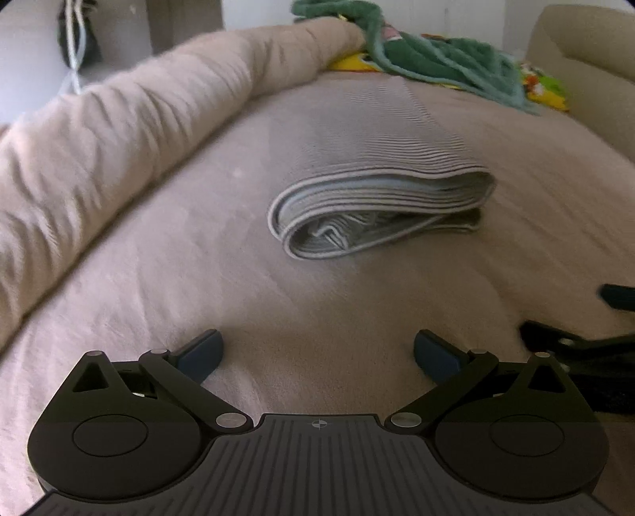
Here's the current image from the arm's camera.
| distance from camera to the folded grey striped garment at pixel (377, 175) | 17 centimetres |
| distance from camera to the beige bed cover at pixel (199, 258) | 19 centimetres |
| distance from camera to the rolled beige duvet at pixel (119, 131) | 20 centimetres |
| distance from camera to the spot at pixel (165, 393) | 7 centimetres |
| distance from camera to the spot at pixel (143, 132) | 22 centimetres |
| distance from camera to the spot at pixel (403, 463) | 5 centimetres |
